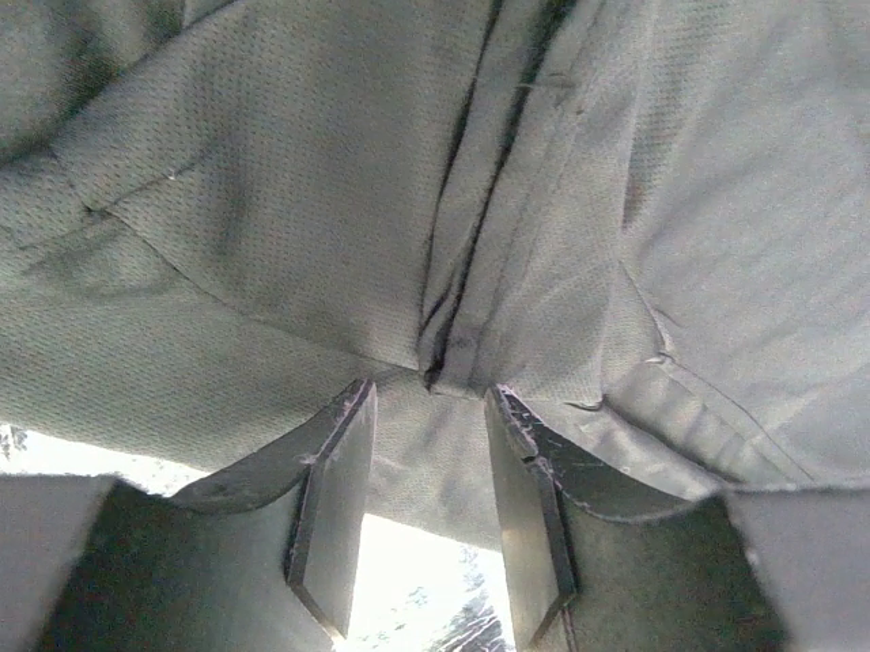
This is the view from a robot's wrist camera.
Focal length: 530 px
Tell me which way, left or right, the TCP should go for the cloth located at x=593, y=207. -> Right.
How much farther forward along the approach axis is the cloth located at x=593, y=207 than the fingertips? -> Approximately 4.2 centimetres.
